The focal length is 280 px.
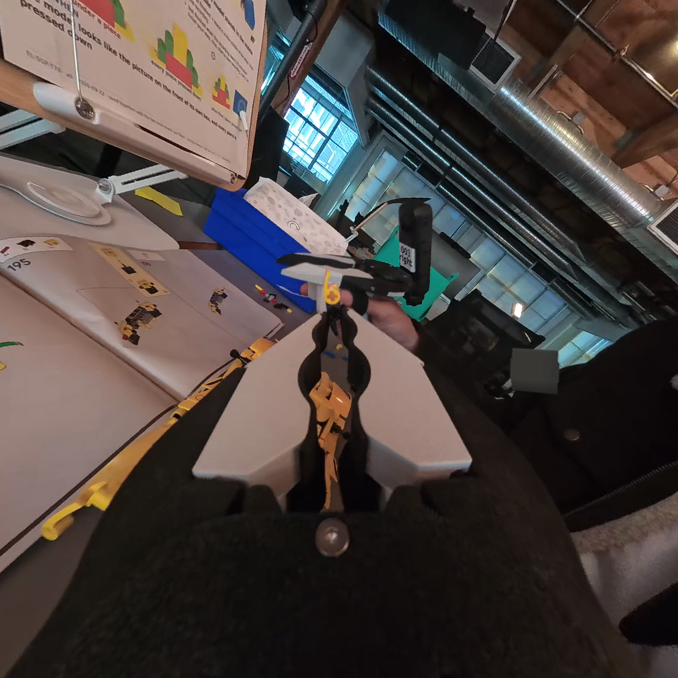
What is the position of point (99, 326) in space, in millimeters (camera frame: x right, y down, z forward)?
(-184, -10, 218)

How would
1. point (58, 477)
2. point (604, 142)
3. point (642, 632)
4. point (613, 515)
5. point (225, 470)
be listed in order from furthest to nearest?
1. point (604, 142)
2. point (613, 515)
3. point (642, 632)
4. point (58, 477)
5. point (225, 470)

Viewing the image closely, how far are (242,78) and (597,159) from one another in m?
3.920

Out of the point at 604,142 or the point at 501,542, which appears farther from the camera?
the point at 604,142

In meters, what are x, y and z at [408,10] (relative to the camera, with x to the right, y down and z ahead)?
(0.154, -0.731, 0.632)

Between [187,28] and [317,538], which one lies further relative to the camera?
[187,28]

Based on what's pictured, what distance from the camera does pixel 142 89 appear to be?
0.251m

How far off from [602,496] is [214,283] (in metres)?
0.526

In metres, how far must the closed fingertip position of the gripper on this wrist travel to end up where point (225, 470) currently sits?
0.102

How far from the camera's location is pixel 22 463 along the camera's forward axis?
0.140 meters

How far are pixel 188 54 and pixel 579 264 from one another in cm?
626.5

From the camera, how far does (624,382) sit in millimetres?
312

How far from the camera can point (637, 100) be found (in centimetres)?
283.9

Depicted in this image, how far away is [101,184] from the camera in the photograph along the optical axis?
1.254 ft

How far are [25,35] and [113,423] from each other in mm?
246

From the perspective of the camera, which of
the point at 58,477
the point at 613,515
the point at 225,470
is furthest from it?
the point at 613,515

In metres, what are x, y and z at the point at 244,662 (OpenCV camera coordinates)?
(-0.012, 0.043, 0.037)

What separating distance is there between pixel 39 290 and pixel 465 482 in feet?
0.982

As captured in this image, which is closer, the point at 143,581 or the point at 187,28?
the point at 143,581

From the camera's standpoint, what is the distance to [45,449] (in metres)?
0.149

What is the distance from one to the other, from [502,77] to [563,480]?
374.0 cm

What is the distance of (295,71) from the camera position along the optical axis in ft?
11.849

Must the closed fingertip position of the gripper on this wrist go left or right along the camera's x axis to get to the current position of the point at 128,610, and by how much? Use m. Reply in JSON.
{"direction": "left", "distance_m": 0.031}

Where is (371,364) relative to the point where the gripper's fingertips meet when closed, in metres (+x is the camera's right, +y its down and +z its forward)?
(0.011, 0.023, -0.056)

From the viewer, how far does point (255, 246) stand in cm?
54.4

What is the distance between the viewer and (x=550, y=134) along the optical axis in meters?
2.836

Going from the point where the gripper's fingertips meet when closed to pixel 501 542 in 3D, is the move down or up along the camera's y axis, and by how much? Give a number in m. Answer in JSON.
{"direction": "down", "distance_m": 0.052}
